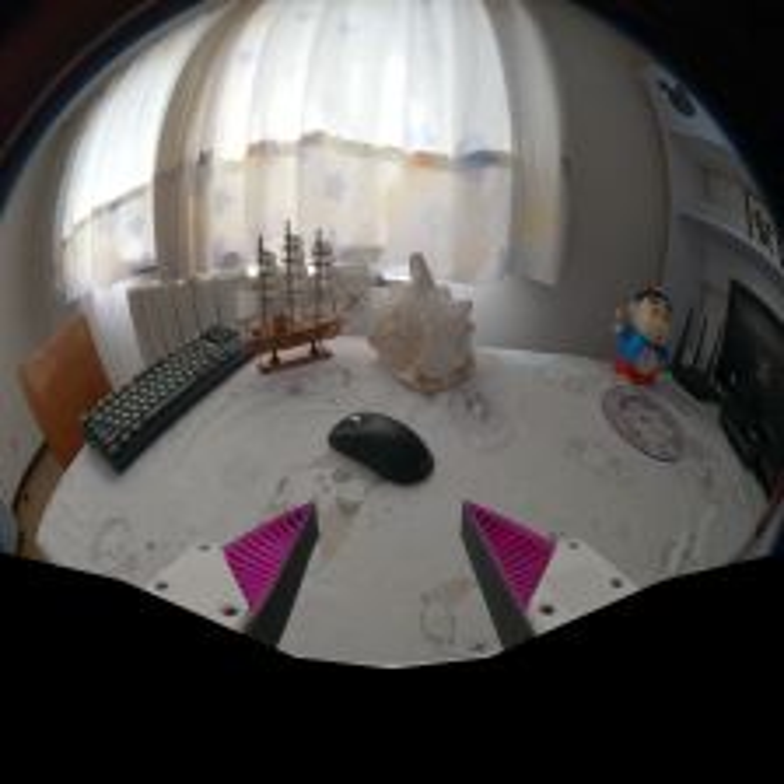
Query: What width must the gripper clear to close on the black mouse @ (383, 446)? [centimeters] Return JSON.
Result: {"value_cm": 6.1}
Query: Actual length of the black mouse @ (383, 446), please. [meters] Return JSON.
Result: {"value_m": 0.116}
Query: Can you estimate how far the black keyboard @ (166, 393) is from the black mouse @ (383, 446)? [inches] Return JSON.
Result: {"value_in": 12.5}
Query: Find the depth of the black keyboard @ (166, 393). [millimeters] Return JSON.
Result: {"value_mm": 347}
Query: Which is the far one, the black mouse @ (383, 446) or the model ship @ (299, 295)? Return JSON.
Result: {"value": "model ship"}
